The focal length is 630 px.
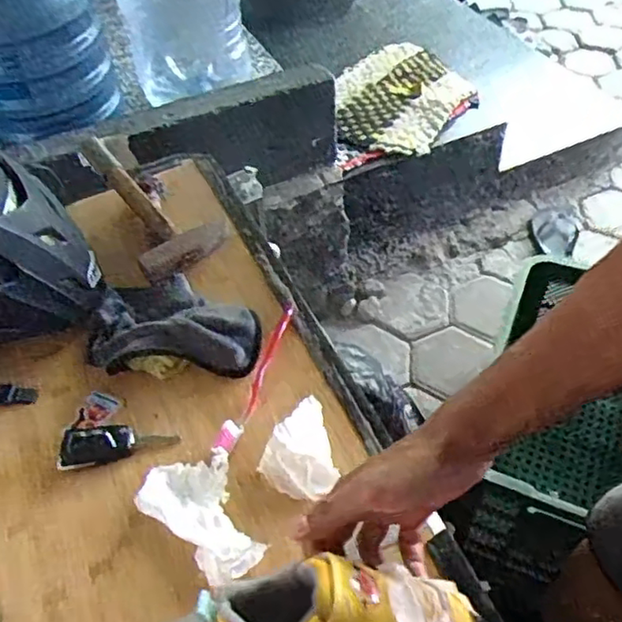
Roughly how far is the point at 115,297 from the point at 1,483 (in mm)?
224

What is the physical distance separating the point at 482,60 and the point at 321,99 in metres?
1.169

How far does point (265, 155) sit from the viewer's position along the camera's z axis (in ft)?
4.215

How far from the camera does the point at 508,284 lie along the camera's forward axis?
166.6 cm

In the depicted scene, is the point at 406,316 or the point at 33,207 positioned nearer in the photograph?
the point at 33,207

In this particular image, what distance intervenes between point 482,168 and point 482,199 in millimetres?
100

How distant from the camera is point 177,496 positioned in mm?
569

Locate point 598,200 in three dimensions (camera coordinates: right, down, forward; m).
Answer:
(0.839, -0.321, 1.837)

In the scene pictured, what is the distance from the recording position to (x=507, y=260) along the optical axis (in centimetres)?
171.7

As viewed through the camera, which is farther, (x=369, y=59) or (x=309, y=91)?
(x=369, y=59)

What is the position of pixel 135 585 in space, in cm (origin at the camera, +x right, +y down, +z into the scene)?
(-14.6, 22.8, 52.4)

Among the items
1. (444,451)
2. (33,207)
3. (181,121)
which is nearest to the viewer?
(444,451)

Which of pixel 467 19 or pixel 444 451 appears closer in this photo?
pixel 444 451

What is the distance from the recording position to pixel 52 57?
42.50 inches

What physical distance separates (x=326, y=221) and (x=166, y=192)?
0.600m

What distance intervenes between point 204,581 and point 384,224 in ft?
4.182

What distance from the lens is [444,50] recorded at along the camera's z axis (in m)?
2.071

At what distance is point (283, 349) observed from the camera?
654mm

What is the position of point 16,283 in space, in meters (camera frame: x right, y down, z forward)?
(-0.286, -0.026, 0.612)

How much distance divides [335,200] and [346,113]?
0.401 metres

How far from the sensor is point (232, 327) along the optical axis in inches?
26.06

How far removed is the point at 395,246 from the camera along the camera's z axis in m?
1.713

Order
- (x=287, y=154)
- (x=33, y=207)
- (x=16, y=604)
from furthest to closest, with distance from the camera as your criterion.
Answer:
(x=287, y=154), (x=33, y=207), (x=16, y=604)
